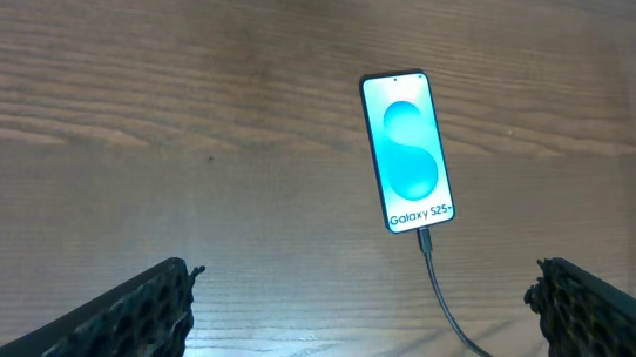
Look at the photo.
(1) Left/right offset of the phone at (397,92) with respect to the end effector, in centimetres? Use signs: + is right.
Solution: 3.6
(2) From where this photo was taken, how far away is the phone, in centimetres?
Solution: 39.1
